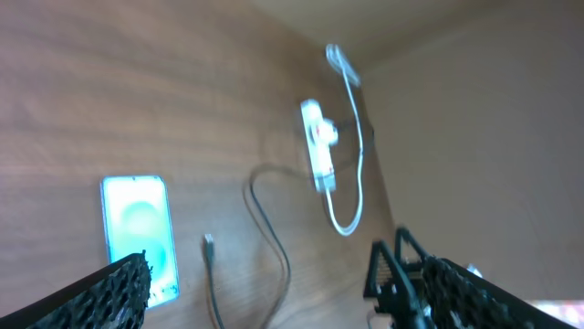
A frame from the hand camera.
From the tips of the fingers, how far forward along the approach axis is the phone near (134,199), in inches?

approximately 8.5 inches

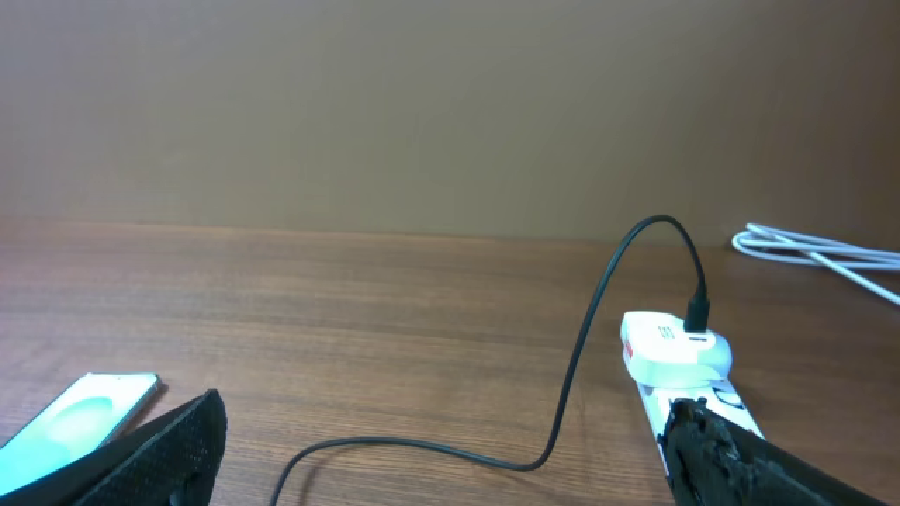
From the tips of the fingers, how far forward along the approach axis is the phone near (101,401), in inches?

approximately 7.6 inches

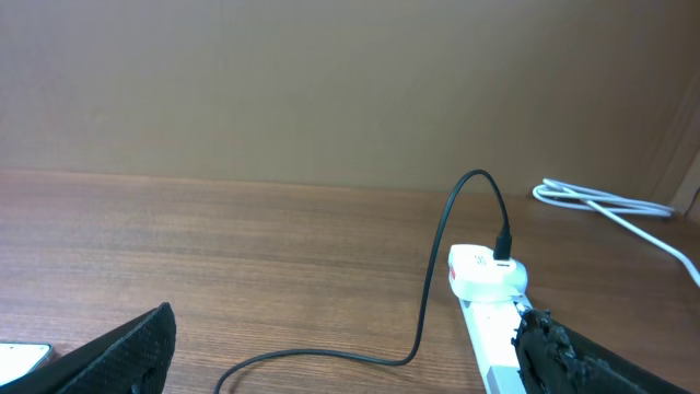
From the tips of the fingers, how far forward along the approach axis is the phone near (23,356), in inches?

approximately 5.3 inches

